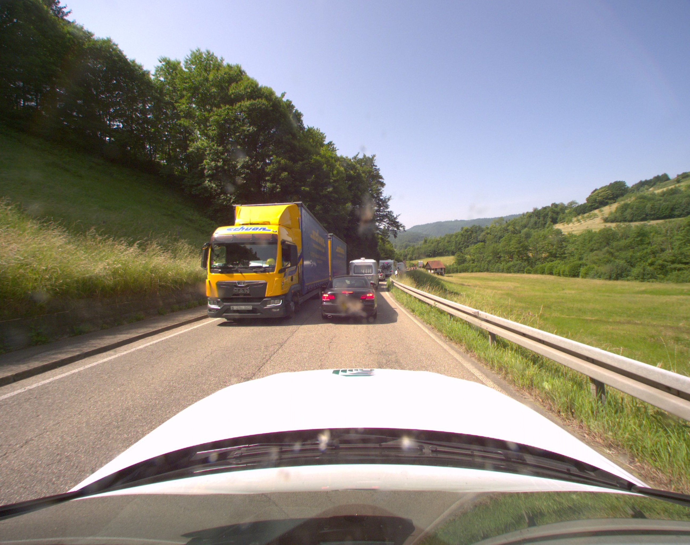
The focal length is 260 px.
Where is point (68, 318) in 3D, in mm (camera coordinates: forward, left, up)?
(6163, 6725, -1125)

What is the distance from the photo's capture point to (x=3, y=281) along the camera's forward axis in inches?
207

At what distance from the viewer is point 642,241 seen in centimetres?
7630

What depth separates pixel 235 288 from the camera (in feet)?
25.4

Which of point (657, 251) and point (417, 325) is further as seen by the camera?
point (657, 251)

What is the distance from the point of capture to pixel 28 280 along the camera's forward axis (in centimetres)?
569

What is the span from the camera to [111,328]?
22.9 ft

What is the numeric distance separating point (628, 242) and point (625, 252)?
3.13 meters

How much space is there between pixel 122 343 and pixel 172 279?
463cm

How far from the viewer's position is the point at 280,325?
7.28 metres

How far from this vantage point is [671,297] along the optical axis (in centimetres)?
3906

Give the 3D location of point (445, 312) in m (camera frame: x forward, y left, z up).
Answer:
(6.80, -2.52, -1.09)

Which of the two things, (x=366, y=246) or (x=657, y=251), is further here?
(x=657, y=251)

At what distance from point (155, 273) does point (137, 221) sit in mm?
14766

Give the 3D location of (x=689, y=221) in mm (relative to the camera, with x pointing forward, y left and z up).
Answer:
(65986, -86907, 12618)

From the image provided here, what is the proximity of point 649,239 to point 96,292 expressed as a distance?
381 ft

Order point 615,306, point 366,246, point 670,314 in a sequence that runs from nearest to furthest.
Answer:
1. point 670,314
2. point 615,306
3. point 366,246

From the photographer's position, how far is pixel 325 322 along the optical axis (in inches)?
297

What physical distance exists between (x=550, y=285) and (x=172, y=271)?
84.2 meters

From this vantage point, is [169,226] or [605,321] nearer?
[169,226]

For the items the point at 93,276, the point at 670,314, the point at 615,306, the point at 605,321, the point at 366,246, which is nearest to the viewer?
the point at 93,276

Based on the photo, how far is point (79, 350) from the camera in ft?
16.7

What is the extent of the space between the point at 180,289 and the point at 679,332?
3958cm
